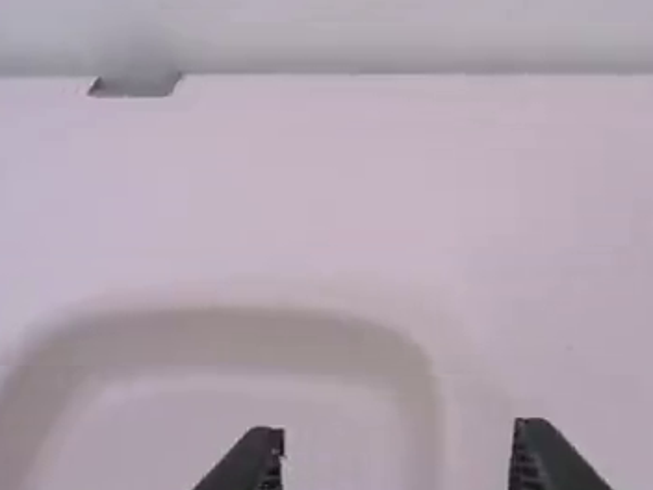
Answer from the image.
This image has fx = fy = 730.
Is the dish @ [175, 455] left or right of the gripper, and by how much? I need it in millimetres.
The arm's lateral step to align the jaws with the dish @ [175, 455] is 96mm left.
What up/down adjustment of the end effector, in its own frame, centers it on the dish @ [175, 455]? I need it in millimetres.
The up/down offset of the dish @ [175, 455] from the tool axis, in the gripper's own frame, is 160mm down.
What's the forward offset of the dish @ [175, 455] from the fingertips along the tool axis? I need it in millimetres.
To be level with the dish @ [175, 455], the gripper must still advance 157mm.
